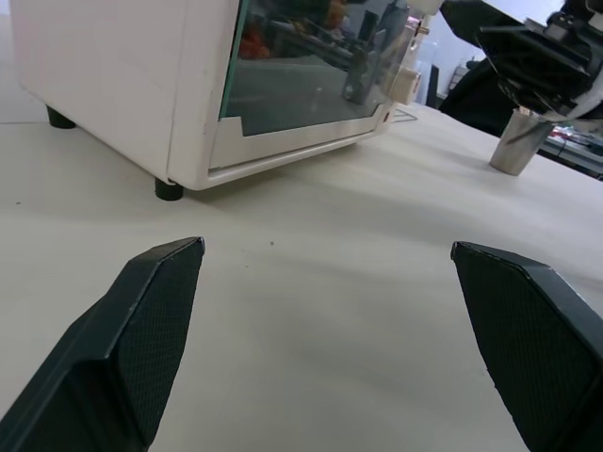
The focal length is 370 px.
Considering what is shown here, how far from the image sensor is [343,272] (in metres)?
0.218

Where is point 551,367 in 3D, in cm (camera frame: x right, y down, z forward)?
(4.4, 2.5, 6.4)

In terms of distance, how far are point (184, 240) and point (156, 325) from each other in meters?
0.030

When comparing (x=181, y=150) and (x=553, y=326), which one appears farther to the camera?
(x=181, y=150)

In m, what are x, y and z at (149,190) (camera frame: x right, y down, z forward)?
(-0.097, -0.024, 0.237)

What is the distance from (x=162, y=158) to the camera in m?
0.211

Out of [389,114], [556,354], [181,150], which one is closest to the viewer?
[556,354]

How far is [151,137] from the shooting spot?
8.25 inches

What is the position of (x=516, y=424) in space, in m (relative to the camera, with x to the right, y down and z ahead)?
(0.043, 0.039, 0.073)

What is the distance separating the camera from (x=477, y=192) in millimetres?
427

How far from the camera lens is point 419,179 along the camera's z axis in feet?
1.331

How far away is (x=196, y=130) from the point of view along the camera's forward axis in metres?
0.191

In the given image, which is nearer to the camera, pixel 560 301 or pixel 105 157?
pixel 560 301

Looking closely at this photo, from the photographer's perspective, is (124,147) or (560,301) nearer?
(560,301)

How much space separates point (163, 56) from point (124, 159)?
0.333 feet

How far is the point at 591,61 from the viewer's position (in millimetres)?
228

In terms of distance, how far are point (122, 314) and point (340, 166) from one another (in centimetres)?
32.3

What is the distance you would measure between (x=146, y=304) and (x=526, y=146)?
589 mm

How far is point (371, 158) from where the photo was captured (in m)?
0.417

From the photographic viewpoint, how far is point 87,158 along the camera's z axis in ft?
0.818

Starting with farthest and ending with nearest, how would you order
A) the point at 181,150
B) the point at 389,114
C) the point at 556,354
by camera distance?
the point at 389,114 → the point at 181,150 → the point at 556,354

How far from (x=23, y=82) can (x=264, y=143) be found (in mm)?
186

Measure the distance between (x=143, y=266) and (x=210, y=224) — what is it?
15.3cm
